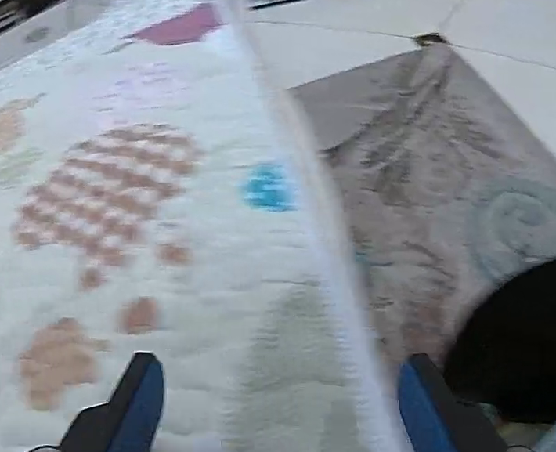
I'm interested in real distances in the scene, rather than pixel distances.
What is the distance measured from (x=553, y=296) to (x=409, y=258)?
21.45 inches

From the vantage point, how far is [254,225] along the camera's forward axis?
9.25 inches

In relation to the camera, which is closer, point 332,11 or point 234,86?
point 234,86

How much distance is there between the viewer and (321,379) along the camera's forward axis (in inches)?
6.88

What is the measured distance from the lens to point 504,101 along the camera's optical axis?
999 mm

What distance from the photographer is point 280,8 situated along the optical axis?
5.225 feet

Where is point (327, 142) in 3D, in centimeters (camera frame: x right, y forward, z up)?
(10.9, 104.9, 18.2)

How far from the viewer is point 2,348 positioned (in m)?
0.227

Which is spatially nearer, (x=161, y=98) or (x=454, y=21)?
(x=161, y=98)

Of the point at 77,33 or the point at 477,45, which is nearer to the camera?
the point at 77,33

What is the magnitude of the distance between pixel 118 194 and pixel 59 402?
0.432 feet

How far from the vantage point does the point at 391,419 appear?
160mm

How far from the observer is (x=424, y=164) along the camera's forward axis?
3.058 ft

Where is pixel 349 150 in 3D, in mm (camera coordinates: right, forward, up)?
(152, 1013, 162)

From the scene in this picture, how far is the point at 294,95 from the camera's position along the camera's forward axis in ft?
3.943

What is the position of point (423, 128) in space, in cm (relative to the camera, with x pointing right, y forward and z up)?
(31.5, 100.2, 21.2)

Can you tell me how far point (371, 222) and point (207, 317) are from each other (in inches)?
27.36

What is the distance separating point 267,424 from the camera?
0.168m

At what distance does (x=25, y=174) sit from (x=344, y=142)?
0.790 m

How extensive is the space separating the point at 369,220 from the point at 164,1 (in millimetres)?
537

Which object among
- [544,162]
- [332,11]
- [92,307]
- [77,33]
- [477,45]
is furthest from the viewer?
[332,11]

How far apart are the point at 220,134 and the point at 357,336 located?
6.27 inches

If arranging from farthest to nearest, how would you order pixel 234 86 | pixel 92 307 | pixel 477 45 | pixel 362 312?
pixel 477 45 → pixel 234 86 → pixel 92 307 → pixel 362 312
